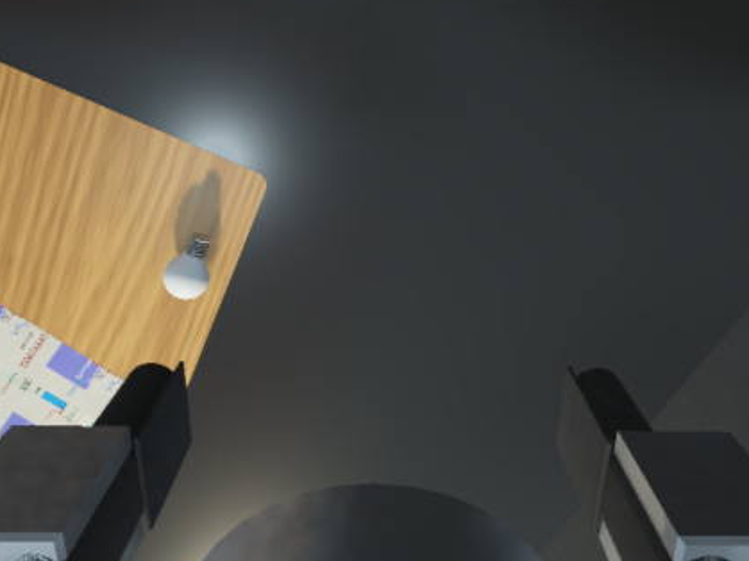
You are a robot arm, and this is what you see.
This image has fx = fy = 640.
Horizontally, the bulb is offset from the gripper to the left.
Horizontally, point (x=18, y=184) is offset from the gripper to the left.
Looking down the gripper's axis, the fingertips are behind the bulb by 26.9 centimetres.
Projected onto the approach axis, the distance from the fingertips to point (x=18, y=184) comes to 29.6 centimetres.
